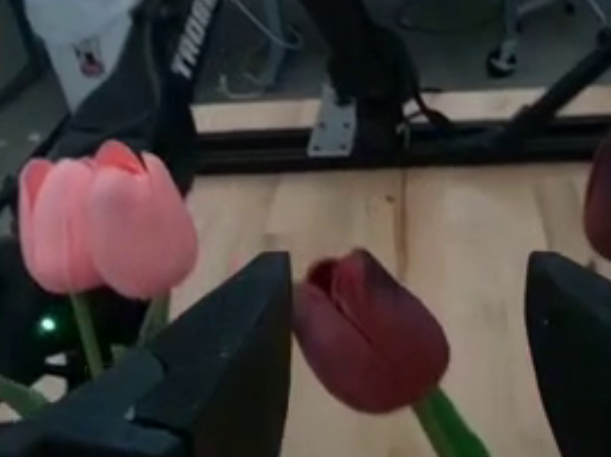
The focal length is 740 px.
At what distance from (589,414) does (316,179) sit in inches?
30.15

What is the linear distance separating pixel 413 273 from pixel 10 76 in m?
3.156

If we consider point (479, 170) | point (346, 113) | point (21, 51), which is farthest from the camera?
point (21, 51)

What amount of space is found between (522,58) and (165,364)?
303.3cm

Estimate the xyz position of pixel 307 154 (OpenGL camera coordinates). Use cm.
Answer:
(0.4, 8.7, -85.7)

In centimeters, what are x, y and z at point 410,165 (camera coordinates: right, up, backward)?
(12.1, 7.3, -84.2)

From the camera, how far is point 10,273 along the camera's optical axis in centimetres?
36.2

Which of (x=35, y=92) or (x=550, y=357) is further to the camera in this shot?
(x=35, y=92)

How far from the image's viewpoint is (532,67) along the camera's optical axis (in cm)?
280.1

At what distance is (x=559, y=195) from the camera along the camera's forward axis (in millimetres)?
762

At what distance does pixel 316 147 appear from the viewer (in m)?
0.865

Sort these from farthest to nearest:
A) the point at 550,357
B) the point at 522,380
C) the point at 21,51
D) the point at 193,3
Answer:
the point at 21,51 → the point at 522,380 → the point at 193,3 → the point at 550,357

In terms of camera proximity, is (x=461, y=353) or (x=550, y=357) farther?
(x=461, y=353)

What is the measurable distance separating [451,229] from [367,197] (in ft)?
0.356

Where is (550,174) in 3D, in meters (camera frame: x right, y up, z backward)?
(0.269, 0.059, -0.796)

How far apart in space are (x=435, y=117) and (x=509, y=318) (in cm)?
31.3

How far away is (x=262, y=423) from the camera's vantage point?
0.087 m

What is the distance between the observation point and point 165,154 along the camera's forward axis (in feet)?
1.414

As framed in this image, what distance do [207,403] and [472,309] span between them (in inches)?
23.71

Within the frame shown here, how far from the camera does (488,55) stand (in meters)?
2.898

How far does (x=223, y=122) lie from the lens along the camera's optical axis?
3.193ft

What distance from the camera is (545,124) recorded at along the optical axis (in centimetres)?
81.1

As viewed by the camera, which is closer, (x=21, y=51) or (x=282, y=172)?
(x=282, y=172)
